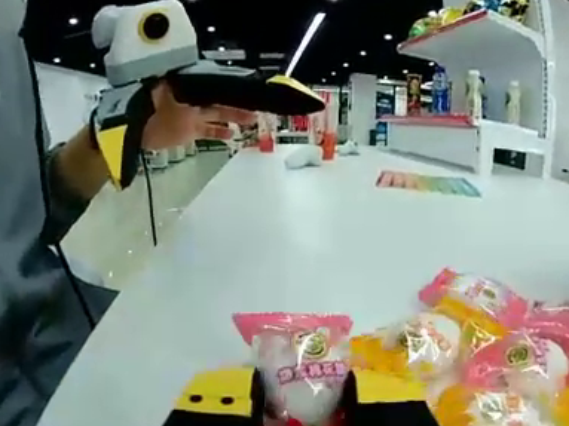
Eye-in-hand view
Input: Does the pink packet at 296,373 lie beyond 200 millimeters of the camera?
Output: No
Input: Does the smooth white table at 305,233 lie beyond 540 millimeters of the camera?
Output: No
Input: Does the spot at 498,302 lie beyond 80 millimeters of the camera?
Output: Yes
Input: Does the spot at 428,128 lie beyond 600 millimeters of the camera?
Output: Yes
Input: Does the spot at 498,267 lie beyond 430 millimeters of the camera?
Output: No
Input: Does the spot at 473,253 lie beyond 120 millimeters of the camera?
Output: Yes
